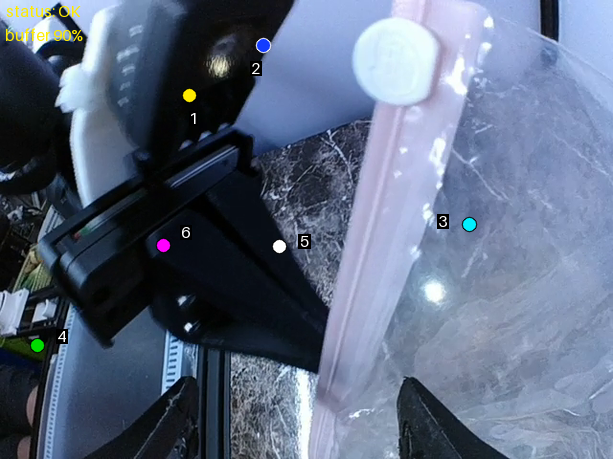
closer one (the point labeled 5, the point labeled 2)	the point labeled 2
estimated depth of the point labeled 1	6.8 cm
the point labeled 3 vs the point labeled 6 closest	the point labeled 6
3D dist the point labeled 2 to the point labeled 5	6.6 cm
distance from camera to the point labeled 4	67.4 cm
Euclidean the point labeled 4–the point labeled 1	98.8 cm
